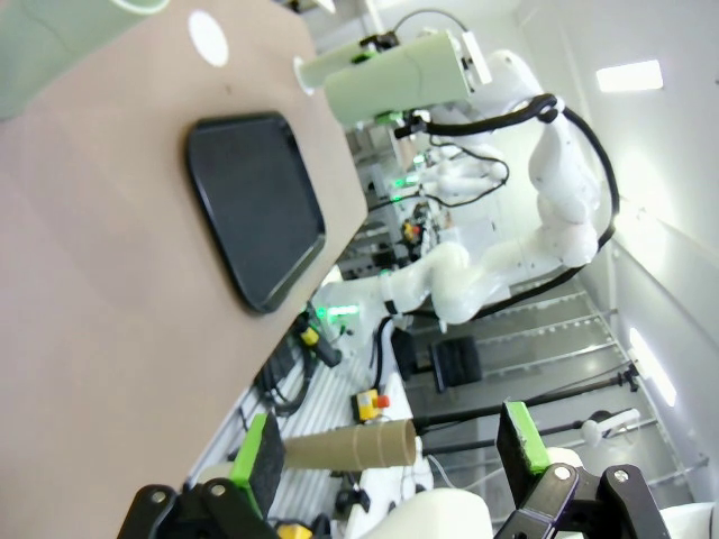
**Question:** Of the spot at pixel 125,492 and the spot at pixel 645,347, which sits deeper in the scene?
1) the spot at pixel 125,492
2) the spot at pixel 645,347
**Answer:** 2

**Question:** What is the depth value of the spot at pixel 390,274?
1) 1054 mm
2) 3416 mm
3) 586 mm
4) 1898 mm
**Answer:** 1

**Question:** Find the depth of the spot at pixel 184,221.
1) 667 mm
2) 255 mm
3) 413 mm
**Answer:** 3

**Question:** Is it the case that the spot at pixel 231,203 lies farther from the camera than the spot at pixel 519,326?
1) No
2) Yes
**Answer:** 1

**Question:** The spot at pixel 161,64 is how far from the camera?
1) 273 mm
2) 402 mm
**Answer:** 2

**Question:** Compute the norm of the vector from the spot at pixel 519,326 to the spot at pixel 231,203.
1) 9268 mm
2) 4459 mm
**Answer:** 2

